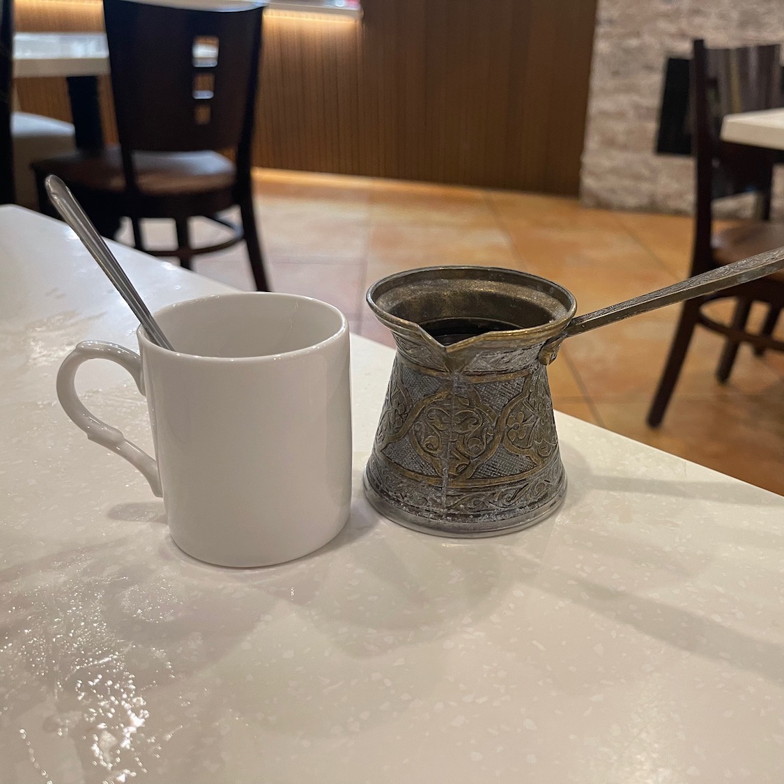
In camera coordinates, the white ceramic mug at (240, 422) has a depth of 33.7 centimetres.
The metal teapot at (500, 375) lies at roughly 35.7 centimetres from the camera.
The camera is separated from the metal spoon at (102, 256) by 35.4 centimetres.
